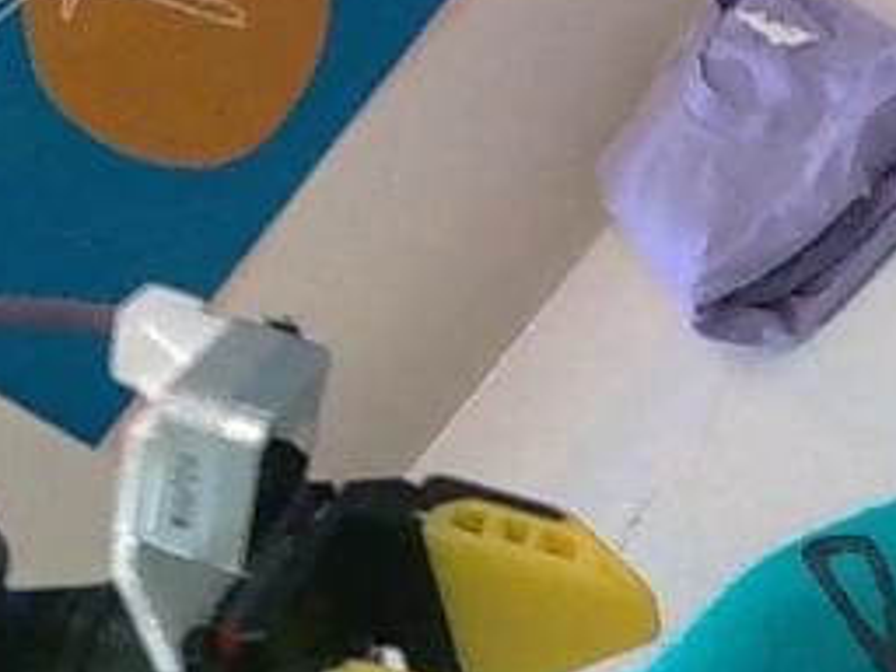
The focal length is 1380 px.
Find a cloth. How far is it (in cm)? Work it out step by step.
Location: (799, 131)
Endpoints: (655, 264), (887, 26)
Apparent size = sqrt((887 - 655)**2 + (264 - 26)**2) = 332 px
Actual size ~ 15.5 cm
Distance = focal length * actual size / apparent size = 1380 * 15.5 / 332 = 64.4 cm
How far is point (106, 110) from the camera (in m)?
0.711
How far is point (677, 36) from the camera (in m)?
0.818
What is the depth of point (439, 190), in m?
0.793
